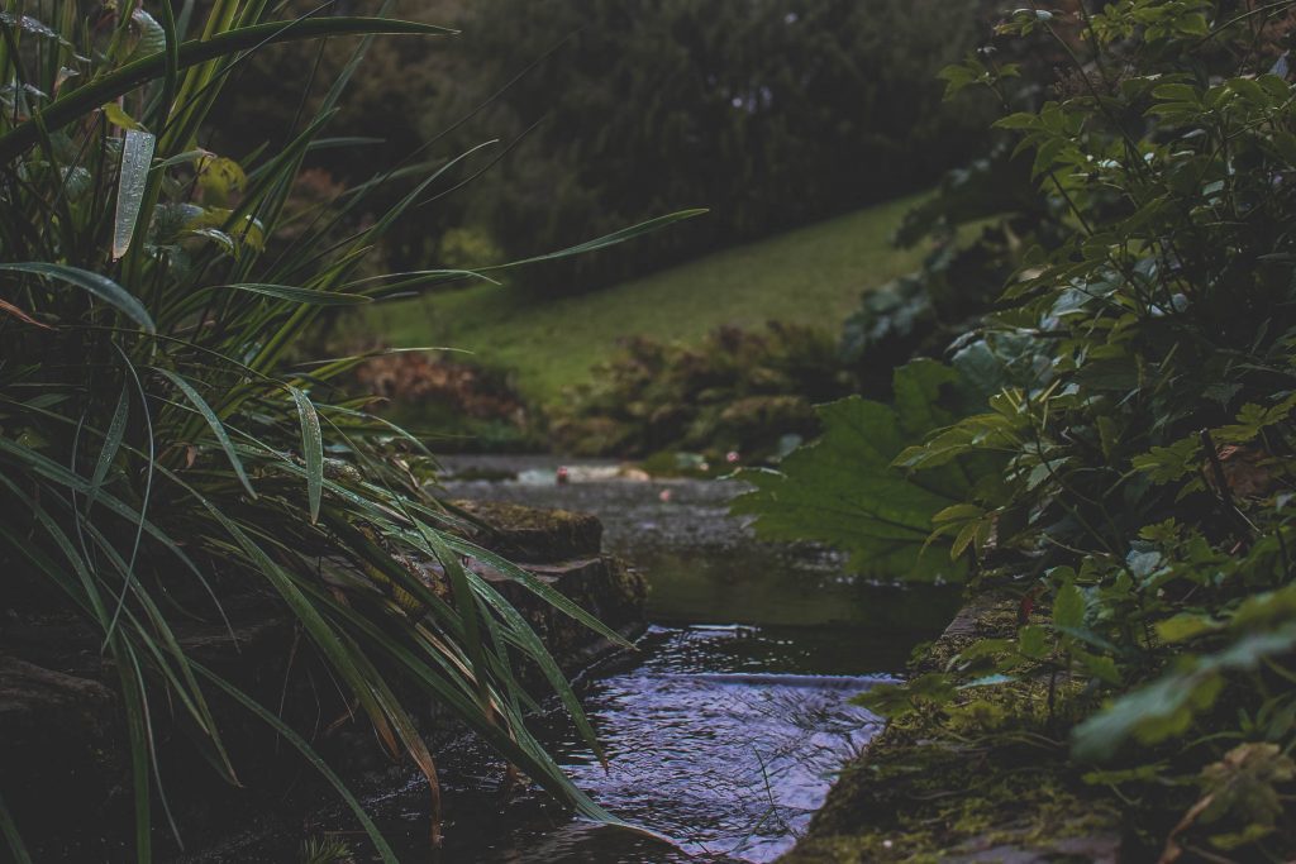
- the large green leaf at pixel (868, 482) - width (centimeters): 42
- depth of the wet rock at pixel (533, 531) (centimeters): 294
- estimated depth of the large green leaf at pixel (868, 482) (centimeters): 306
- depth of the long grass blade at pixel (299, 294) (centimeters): 214
